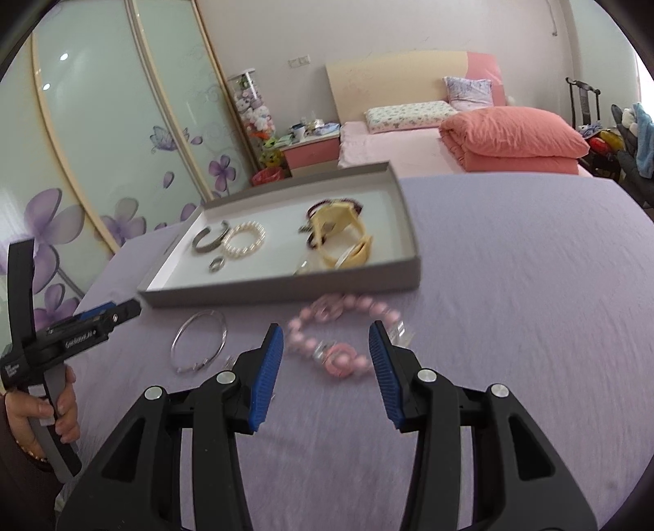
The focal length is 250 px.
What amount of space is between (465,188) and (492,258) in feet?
0.451

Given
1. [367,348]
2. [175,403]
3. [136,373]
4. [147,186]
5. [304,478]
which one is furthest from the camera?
[147,186]

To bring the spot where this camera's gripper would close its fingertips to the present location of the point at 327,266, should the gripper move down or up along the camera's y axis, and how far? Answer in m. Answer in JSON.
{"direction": "up", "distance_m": 0.036}

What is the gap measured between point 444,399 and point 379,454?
0.294ft

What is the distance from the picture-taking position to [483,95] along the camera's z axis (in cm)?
134.5

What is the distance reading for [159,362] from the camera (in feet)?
0.675

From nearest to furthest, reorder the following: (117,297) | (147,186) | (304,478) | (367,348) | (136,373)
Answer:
(304,478), (367,348), (136,373), (117,297), (147,186)

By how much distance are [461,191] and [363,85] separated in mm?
1852

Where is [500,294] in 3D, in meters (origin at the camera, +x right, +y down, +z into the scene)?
(0.142, 0.024, 0.170)

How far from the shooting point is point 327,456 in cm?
12.2

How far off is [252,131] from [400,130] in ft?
3.945

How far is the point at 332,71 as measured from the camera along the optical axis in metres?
1.549

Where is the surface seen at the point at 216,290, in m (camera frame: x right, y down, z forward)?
(-0.104, 0.024, 0.221)

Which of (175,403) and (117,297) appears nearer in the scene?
(175,403)

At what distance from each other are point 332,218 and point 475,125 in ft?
3.111

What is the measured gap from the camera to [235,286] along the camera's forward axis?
8.38 inches

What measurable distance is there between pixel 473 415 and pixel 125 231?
1337 millimetres

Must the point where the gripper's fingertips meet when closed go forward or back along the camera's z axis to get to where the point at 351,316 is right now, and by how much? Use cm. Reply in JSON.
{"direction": "forward", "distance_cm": 6.8}

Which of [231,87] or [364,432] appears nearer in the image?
[364,432]

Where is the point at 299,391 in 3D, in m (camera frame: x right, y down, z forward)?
(-0.019, 0.089, 0.161)

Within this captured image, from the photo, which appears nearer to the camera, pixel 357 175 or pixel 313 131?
pixel 357 175

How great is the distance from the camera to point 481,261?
0.200 m

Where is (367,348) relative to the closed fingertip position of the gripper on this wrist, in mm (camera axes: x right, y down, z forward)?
(28, 24, 44)

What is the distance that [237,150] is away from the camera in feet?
6.312

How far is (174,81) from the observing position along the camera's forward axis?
1111mm

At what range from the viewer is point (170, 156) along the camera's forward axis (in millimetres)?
1207

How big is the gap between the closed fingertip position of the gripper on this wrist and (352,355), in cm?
4.9
